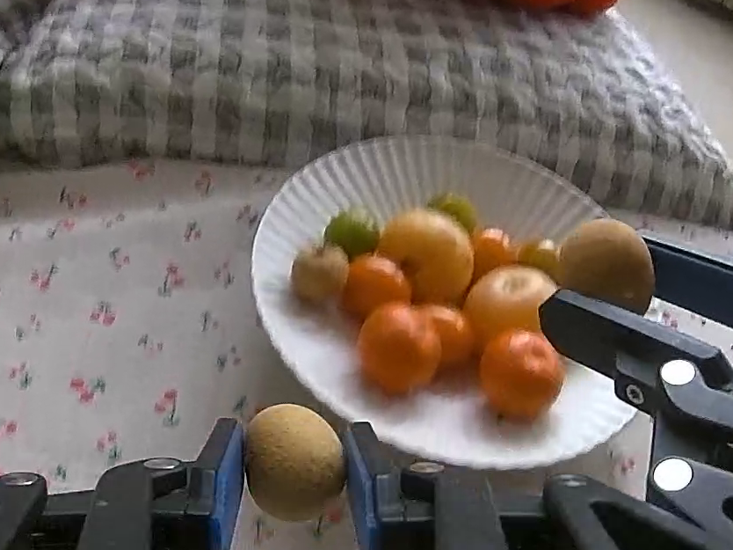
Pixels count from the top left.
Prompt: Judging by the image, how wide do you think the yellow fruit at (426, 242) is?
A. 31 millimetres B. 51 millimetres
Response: B

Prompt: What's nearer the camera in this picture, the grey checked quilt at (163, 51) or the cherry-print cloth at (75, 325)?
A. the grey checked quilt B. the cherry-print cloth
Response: B

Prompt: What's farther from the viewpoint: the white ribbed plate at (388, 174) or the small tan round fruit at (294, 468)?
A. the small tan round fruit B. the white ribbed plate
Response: B

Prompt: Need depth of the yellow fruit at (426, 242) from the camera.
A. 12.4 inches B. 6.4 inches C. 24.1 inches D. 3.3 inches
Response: A

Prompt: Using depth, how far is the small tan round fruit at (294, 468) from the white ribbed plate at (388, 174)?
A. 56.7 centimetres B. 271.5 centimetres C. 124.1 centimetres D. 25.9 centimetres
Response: D

